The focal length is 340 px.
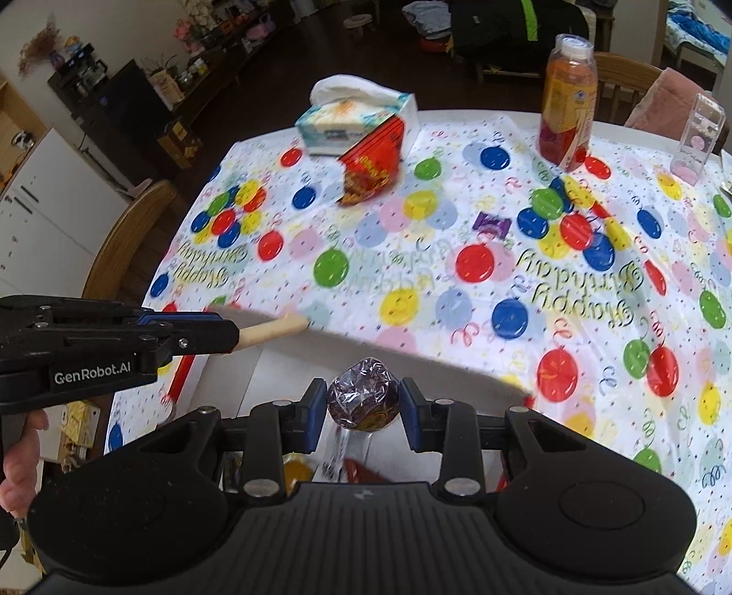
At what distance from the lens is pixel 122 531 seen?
0.04m

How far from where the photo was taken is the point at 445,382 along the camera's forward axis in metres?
0.24

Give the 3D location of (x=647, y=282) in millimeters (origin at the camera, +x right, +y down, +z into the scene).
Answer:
(304, -24, 271)

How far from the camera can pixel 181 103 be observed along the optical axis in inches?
76.99

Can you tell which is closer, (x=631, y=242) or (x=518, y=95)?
(x=631, y=242)

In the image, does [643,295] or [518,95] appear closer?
[643,295]

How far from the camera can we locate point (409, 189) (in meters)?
0.43

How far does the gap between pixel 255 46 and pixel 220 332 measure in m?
3.71

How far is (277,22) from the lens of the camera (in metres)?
2.79

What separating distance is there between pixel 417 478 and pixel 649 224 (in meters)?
0.41

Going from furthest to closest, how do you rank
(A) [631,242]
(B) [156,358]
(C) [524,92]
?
1. (C) [524,92]
2. (A) [631,242]
3. (B) [156,358]

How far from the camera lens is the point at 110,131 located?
1521 millimetres

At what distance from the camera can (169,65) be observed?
1.99 m

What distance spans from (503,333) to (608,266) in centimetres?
15.5

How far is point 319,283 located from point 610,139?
1.626ft

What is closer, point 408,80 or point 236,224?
point 236,224

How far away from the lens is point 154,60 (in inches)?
72.71

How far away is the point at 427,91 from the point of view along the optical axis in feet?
5.42

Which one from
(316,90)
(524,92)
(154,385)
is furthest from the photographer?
(524,92)

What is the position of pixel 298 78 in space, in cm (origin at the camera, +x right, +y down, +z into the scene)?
(-48.1, -172.7, 216.6)

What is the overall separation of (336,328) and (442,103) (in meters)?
1.69

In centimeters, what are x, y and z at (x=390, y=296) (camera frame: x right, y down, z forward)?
(3.0, -0.9, 36.9)

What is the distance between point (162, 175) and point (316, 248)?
2.17m
